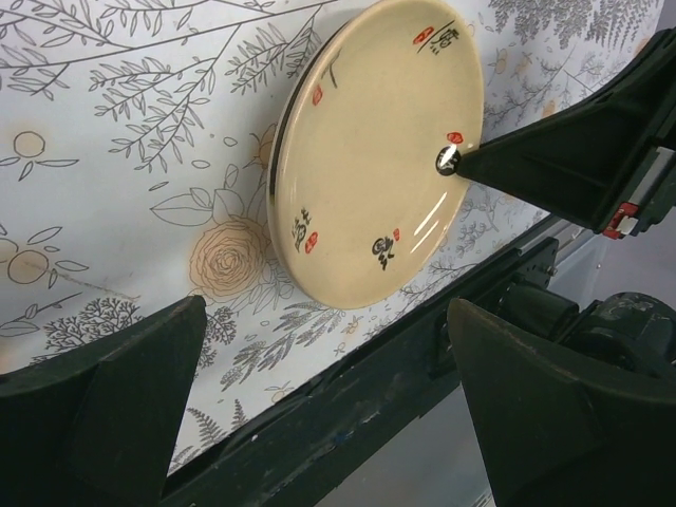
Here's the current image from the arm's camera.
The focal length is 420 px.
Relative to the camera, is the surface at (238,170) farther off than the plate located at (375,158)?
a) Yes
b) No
b)
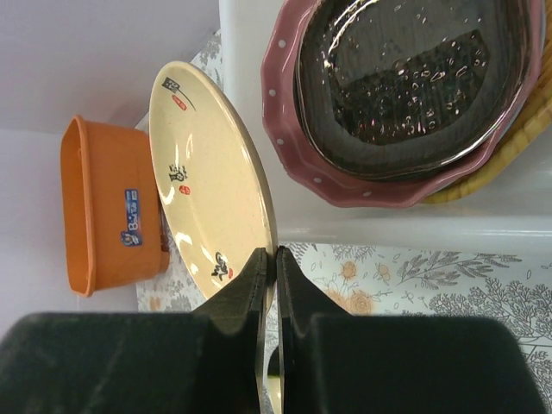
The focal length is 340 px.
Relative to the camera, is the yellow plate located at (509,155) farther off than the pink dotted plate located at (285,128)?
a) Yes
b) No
b)
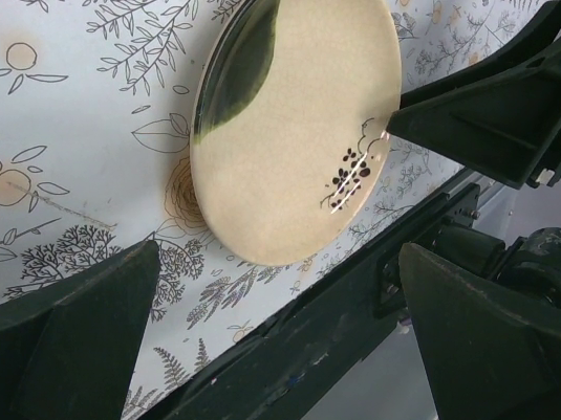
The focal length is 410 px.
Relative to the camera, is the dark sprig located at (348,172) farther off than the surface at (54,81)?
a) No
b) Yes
b)
